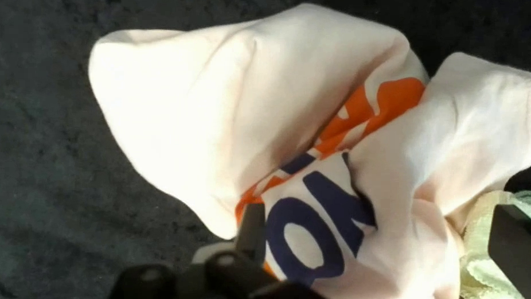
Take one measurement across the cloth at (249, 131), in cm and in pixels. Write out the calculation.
Real size ≈ 19.2 cm
Endpoints: (90, 80), (471, 202)
Apparent size = √((471 - 90)² + (202 - 80)²) = 400 px
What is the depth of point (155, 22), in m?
0.202
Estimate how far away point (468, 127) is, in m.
0.187
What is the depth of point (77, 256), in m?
0.254
